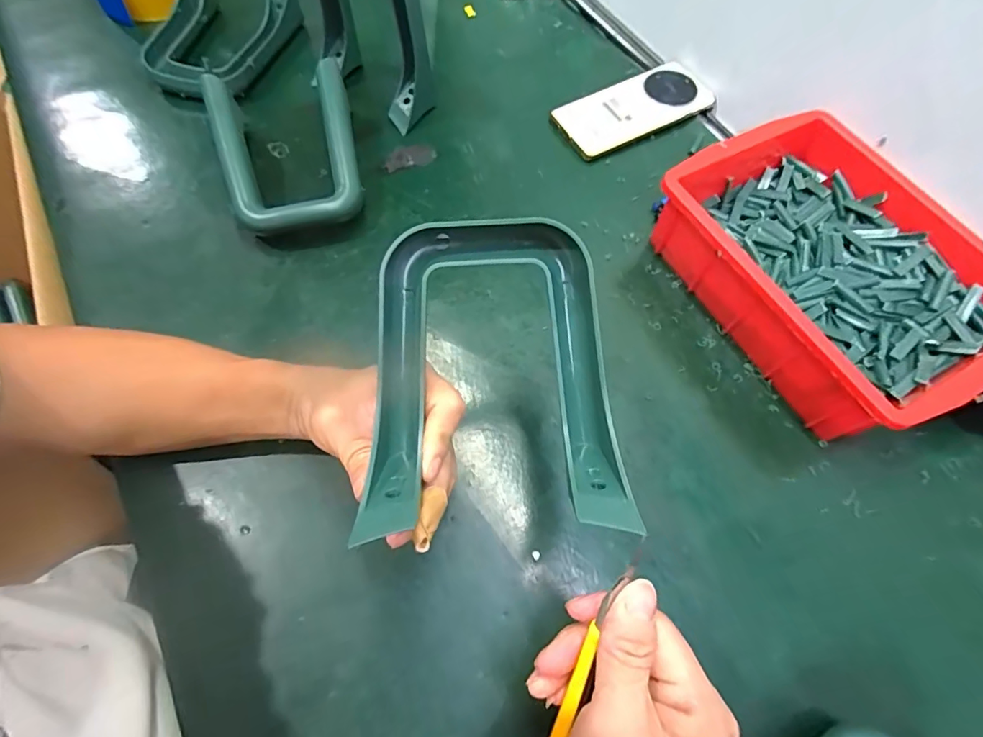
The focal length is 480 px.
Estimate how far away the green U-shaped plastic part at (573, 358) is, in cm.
24.9
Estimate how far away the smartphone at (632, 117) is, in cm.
50.1
